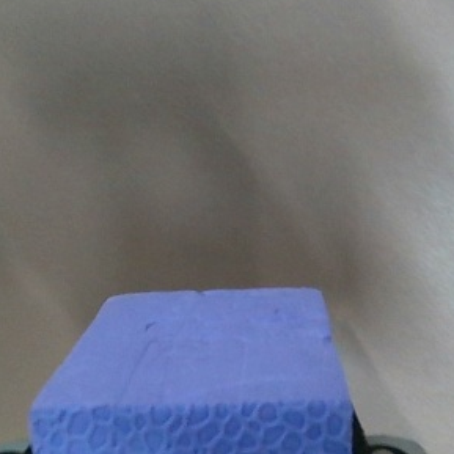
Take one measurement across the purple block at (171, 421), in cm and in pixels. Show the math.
True size ≈ 5.7 cm
Endpoints: (30, 421), (351, 421)
Size in the image = 351 − 30 = 321 px
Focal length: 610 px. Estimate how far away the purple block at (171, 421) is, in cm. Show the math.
Distance = focal length × true size ÷ size in the image = 610 × 5.7 ÷ 321 = 10.8 cm
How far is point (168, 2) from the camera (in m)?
0.188
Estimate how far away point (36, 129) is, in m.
0.200
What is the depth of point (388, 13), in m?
0.178
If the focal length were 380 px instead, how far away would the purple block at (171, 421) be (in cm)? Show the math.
Distance = focal length × true size ÷ size in the image = 380 × 5.7 ÷ 321 = 6.7 cm
